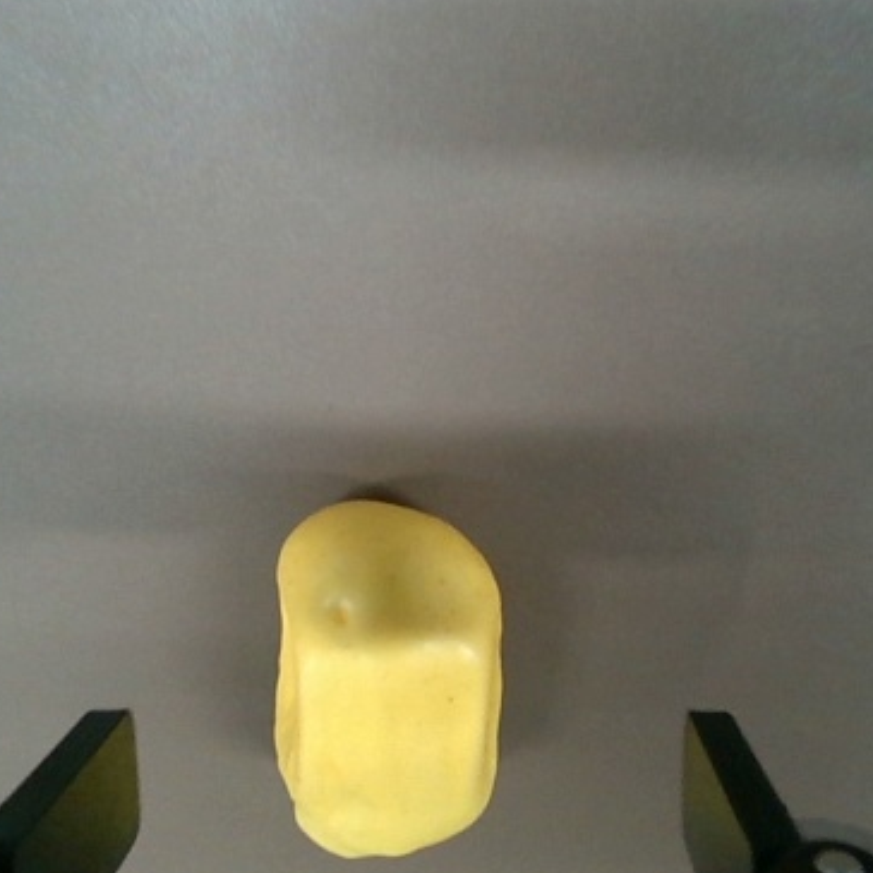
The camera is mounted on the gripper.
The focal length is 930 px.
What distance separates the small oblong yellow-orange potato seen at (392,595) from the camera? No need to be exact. 19 cm
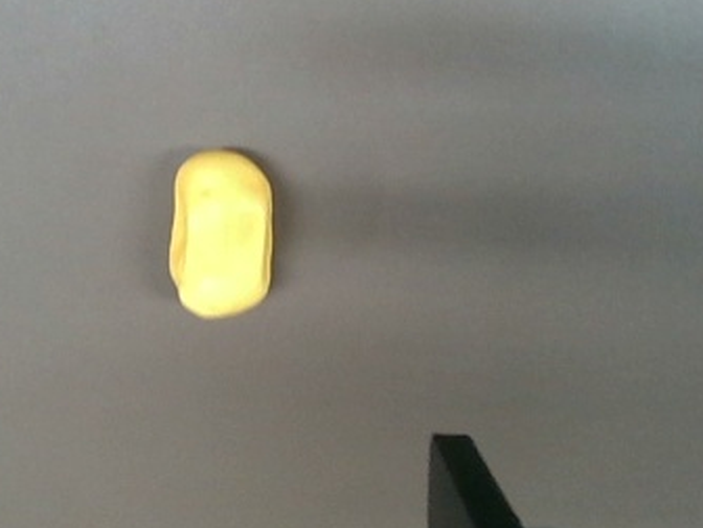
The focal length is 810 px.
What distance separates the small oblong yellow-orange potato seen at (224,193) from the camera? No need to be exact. 42 cm
